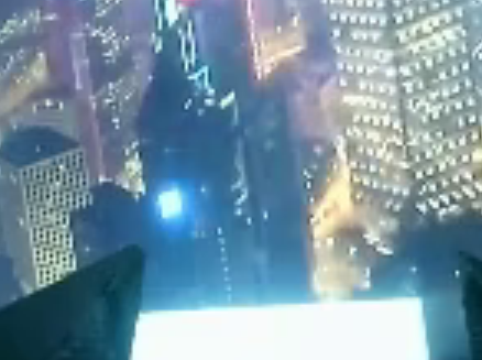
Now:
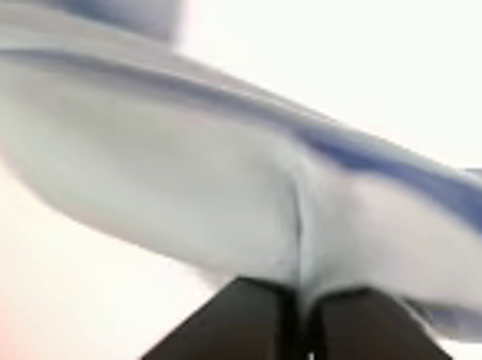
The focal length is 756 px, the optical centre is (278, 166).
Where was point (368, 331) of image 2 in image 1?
on the gripper
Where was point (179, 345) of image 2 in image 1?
on the gripper
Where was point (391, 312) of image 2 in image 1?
on the gripper
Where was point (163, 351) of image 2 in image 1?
on the gripper
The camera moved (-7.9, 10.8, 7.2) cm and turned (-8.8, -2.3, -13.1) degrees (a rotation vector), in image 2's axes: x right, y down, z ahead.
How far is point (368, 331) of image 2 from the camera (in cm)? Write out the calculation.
In image 1: it moves with the camera, so can't triangulate
Estimated depth ≈ 12.1 cm
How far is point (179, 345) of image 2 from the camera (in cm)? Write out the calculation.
In image 1: it moves with the camera, so can't triangulate
Estimated depth ≈ 11.5 cm
